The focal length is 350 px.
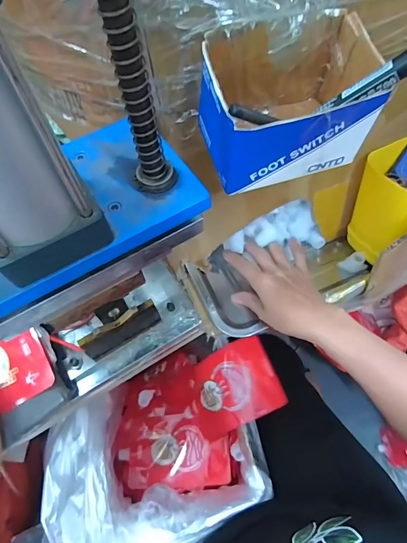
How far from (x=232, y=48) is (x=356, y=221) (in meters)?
0.287

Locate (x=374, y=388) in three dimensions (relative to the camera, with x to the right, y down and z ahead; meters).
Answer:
(0.180, 0.123, 0.352)

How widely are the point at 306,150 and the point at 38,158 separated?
0.185 metres

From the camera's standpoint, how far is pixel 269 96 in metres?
0.316

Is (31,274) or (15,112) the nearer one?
(15,112)

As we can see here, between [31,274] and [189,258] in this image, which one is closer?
[31,274]

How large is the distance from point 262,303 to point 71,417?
0.348m

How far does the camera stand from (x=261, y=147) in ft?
0.844

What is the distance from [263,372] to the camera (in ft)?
1.737

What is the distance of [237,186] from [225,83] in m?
0.085

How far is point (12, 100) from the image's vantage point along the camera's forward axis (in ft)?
0.538

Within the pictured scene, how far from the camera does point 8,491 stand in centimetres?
58.6

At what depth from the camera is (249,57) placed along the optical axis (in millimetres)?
283

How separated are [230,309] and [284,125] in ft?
0.879

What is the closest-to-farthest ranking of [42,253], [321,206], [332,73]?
[42,253] → [332,73] → [321,206]

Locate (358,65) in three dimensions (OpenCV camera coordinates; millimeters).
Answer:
(121, -159, 277)

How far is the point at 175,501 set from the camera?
45.4 cm

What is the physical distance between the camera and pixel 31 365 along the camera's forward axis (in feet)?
1.372

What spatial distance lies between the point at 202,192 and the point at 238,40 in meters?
0.114

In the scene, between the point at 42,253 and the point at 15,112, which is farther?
the point at 42,253

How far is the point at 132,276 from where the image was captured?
0.341 metres

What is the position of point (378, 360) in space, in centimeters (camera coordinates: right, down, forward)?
(18.3, 9.3, 35.0)

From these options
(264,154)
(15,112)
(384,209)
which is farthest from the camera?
(384,209)
